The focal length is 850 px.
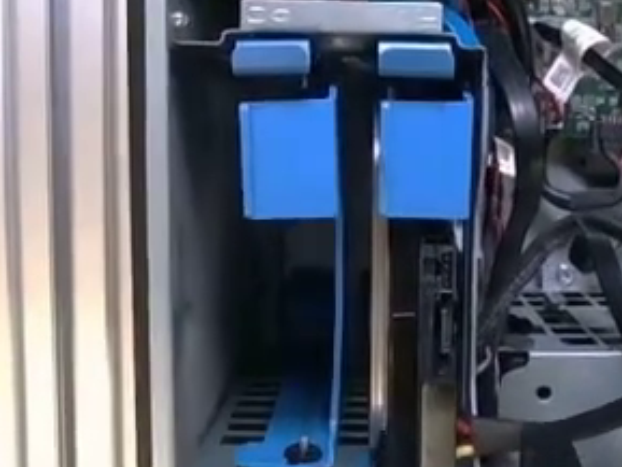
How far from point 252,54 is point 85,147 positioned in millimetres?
183

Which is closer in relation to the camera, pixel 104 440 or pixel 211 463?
pixel 211 463

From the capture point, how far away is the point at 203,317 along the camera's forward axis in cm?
23.9

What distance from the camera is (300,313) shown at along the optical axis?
1.116 feet

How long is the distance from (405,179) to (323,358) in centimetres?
14.2

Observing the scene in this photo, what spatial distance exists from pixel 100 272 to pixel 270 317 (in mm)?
72

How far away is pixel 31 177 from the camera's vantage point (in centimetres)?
35.0

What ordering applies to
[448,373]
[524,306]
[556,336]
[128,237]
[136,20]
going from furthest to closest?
[128,237] > [524,306] > [556,336] > [448,373] > [136,20]

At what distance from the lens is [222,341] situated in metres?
0.270

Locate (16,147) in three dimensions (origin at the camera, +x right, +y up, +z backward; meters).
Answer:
(-0.115, 0.034, -0.348)

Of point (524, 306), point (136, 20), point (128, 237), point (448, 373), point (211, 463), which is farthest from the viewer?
point (128, 237)

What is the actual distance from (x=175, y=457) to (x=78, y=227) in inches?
7.16

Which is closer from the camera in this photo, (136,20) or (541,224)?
(136,20)

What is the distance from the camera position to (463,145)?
185 mm

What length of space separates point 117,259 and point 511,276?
0.176m

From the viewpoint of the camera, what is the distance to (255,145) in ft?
0.616

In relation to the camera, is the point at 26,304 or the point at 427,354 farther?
the point at 26,304

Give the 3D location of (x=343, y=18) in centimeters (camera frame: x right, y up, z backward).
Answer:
(0.7, 4.7, -18.2)

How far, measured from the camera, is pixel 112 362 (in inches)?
14.12

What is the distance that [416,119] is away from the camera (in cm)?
18.4

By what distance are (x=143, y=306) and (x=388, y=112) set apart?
66 mm

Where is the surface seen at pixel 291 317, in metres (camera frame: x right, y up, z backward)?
(-0.007, -0.033, -0.340)

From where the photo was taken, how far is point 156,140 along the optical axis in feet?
0.581
